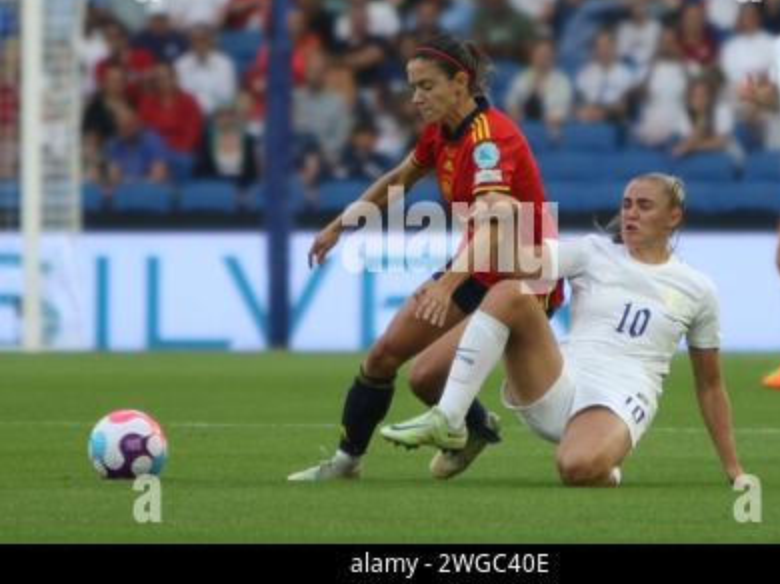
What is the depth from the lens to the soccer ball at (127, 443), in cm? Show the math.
Edges: (87, 443), (168, 443)
Actual size across the view ~ 28.9 cm
Size in pixels = 168 - 87 = 81 px
Focal length ~ 2560 px
Distance from the camera = focal length * actual size / size in pixels = 2560 * 28.9 / 81 = 913.4 cm
